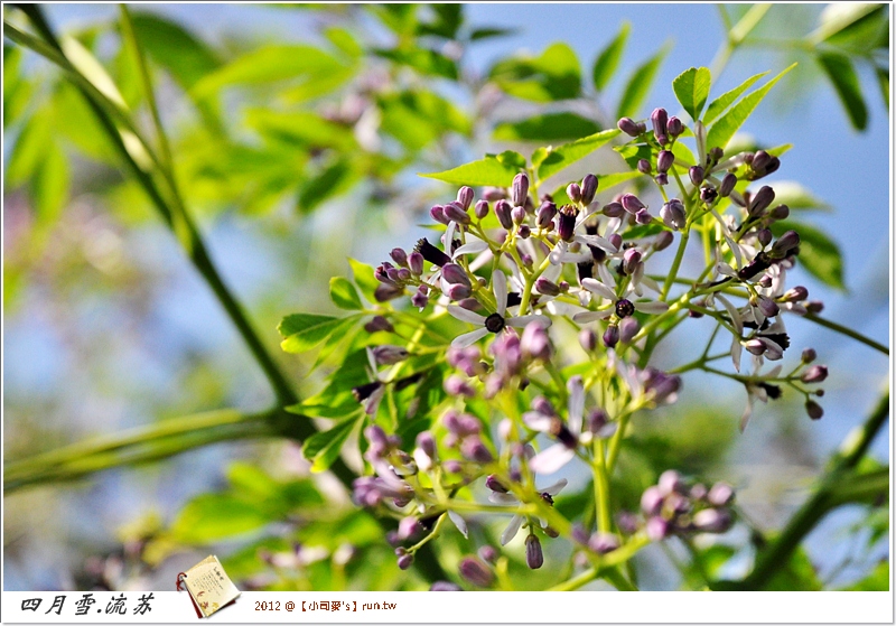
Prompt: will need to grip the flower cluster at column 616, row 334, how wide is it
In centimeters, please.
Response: 10.9

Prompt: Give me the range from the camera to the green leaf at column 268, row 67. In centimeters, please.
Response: 35.3

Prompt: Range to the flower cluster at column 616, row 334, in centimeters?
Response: 21.4

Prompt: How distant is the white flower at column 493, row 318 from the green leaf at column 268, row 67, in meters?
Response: 0.168

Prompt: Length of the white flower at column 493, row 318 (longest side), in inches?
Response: 0.8

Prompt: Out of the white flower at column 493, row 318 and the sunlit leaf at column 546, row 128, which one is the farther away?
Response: sunlit leaf

